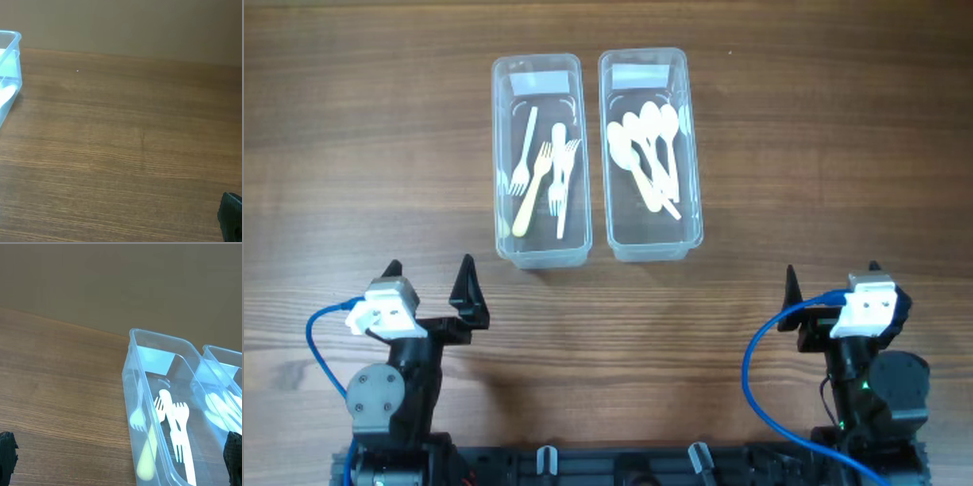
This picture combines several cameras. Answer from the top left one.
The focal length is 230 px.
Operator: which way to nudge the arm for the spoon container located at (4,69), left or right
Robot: Looks like left.
